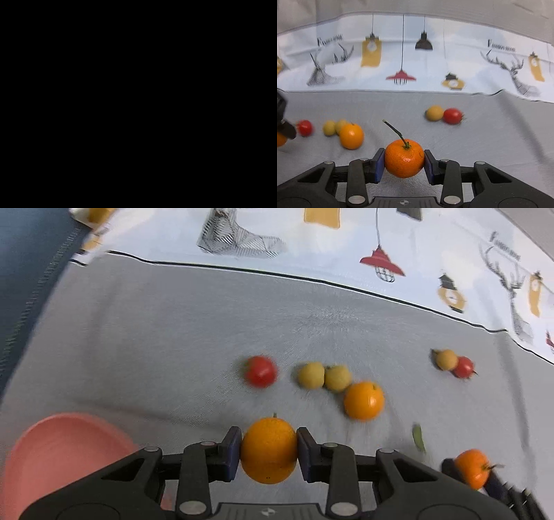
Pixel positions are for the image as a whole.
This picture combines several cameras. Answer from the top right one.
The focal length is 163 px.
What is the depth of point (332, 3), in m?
0.40
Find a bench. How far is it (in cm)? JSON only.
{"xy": [493, 143], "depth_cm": 24.1}
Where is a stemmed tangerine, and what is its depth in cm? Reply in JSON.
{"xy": [404, 158], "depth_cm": 12.2}
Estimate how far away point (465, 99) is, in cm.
34.6
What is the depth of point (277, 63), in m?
0.42
